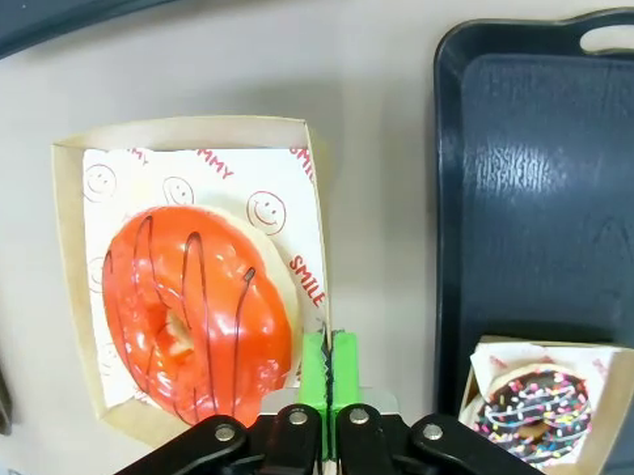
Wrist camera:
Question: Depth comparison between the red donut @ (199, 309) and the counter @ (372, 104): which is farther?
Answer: The counter.

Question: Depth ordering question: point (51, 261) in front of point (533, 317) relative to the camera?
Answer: Nope.

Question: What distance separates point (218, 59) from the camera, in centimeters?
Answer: 32.0 centimeters.

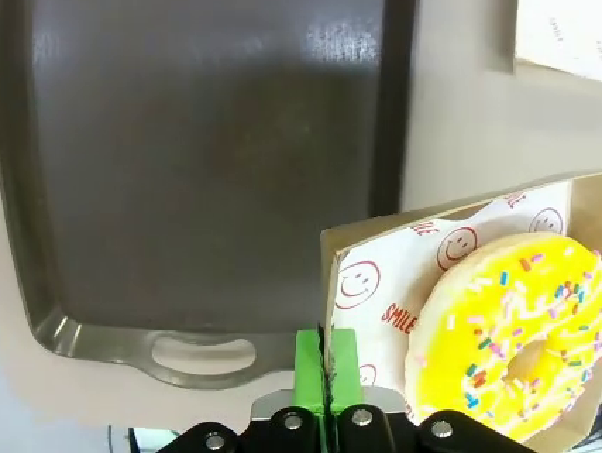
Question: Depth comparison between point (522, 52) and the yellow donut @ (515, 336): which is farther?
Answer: Point (522, 52).

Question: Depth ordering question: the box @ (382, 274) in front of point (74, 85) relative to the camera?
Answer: Yep.

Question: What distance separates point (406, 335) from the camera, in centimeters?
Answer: 16.9 centimeters.

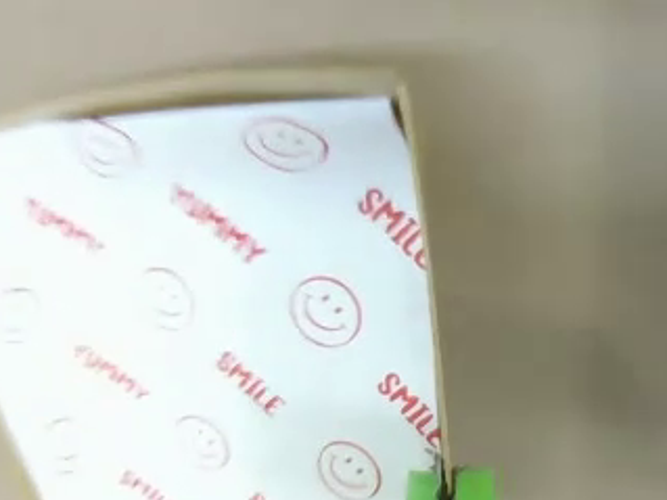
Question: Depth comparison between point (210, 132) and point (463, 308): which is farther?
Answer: Point (463, 308).

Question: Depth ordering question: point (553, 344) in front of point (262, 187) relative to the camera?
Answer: Nope.

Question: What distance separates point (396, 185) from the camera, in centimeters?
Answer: 14.7 centimeters.

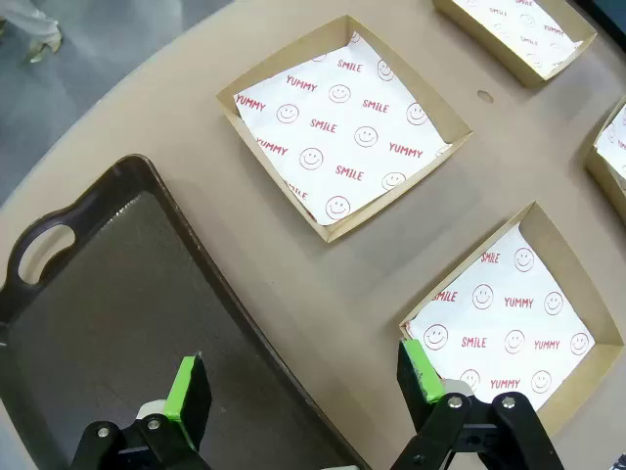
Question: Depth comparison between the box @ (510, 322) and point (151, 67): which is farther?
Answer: Point (151, 67).

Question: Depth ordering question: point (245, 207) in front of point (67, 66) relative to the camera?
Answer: Yep.

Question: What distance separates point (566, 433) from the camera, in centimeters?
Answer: 20.9 centimeters.

